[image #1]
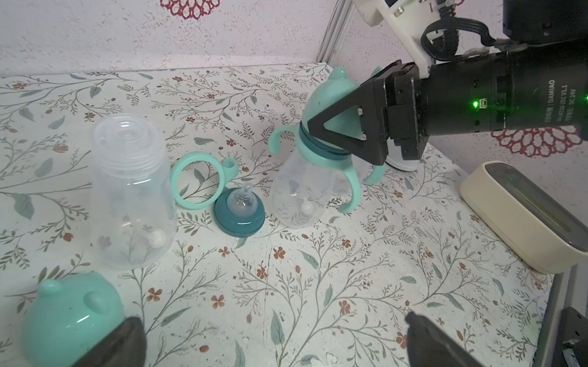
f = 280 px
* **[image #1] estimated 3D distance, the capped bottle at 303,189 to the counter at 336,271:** 108 mm.
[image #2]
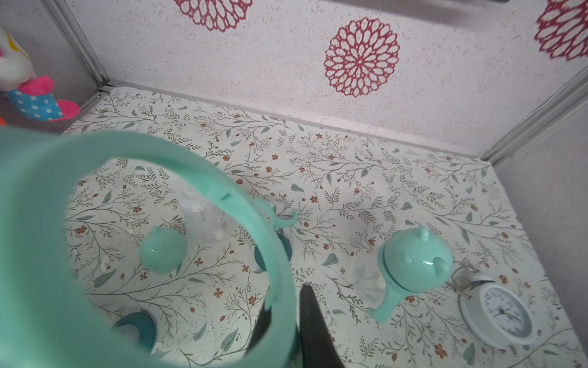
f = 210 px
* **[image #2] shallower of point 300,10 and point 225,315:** Point 225,315.
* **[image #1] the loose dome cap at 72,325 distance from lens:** 190 mm.
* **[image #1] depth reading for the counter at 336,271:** 357 mm.
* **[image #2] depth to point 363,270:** 376 mm.
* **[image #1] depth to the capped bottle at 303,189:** 337 mm.
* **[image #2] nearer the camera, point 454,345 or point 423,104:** Point 454,345.
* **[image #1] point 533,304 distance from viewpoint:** 441 mm.
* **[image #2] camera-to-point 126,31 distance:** 530 mm.
